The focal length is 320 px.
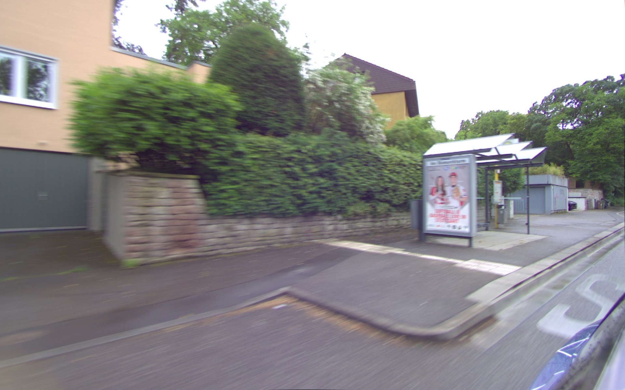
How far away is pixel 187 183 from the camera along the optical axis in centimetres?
670

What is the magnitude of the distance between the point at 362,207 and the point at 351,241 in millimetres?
1714

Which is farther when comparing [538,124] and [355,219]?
[538,124]

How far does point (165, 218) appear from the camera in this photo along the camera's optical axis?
253 inches

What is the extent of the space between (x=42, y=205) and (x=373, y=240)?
9335mm

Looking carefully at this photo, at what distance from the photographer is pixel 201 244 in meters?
6.89

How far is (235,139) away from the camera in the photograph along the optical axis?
7.33 meters

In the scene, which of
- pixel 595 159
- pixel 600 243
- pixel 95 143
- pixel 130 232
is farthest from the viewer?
pixel 595 159

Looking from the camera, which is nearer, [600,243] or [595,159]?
[600,243]

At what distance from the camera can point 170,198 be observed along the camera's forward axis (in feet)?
21.3

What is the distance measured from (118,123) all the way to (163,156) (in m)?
1.40

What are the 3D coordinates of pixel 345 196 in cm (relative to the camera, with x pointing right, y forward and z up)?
(111, 963, -16)

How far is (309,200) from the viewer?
8.44 m

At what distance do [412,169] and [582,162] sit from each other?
45790 millimetres

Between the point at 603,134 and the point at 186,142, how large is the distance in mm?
51536

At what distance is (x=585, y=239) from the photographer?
372 inches

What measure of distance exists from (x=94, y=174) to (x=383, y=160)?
9.04 m

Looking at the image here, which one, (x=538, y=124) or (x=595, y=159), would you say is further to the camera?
(x=538, y=124)

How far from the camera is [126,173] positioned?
6143mm

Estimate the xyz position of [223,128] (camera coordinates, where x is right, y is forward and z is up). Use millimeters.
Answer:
(-1856, 7031, 1312)

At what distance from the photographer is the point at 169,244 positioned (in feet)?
21.2

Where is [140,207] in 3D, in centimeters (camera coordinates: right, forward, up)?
(-317, 611, -29)

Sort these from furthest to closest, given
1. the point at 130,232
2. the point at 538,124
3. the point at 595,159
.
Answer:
the point at 538,124
the point at 595,159
the point at 130,232
